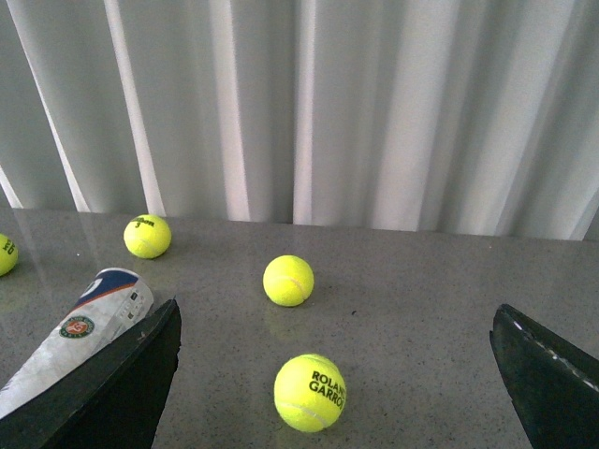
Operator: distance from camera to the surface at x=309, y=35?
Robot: 53.1 centimeters
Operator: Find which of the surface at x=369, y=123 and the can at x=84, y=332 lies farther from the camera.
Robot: The surface at x=369, y=123
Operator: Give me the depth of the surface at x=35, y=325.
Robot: 47.0 centimeters
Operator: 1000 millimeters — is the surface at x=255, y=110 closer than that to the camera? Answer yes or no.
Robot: Yes
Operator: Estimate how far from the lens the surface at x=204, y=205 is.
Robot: 74.1 centimeters
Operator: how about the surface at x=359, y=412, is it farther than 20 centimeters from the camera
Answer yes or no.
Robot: Yes
